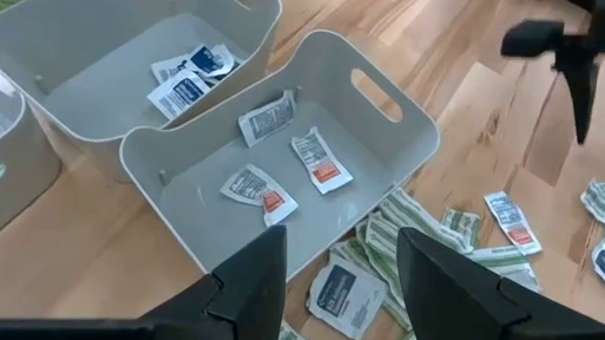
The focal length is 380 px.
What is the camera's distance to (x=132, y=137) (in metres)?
0.245

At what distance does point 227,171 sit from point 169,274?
0.308ft

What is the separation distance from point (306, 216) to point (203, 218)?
0.083 metres

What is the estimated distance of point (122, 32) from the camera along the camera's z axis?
0.362m

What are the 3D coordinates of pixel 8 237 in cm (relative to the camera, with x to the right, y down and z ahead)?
(-21.6, 5.0, 27.9)

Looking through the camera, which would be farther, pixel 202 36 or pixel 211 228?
pixel 202 36

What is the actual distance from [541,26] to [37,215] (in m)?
0.439

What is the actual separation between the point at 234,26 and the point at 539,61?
1.185 feet

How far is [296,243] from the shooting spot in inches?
12.01

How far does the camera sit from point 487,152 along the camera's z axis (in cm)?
38.1

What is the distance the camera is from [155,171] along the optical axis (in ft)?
0.943

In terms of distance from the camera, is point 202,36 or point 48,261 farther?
point 202,36

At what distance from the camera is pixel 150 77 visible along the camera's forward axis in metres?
0.359

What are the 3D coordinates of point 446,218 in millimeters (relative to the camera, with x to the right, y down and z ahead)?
(128, 44, 337)

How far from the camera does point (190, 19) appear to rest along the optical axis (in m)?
0.397

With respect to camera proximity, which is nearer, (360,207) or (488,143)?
(360,207)

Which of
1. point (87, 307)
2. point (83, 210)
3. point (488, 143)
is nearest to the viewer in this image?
point (87, 307)

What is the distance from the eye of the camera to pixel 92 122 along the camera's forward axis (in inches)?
12.97

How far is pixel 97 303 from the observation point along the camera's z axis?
267 mm

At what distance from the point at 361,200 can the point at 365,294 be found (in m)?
0.079

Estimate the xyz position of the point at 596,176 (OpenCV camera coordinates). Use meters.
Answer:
(0.304, 0.007, 0.387)

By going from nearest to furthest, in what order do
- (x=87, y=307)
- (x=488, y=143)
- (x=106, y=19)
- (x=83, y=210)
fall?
(x=87, y=307) → (x=83, y=210) → (x=106, y=19) → (x=488, y=143)

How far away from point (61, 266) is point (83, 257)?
1.5 centimetres
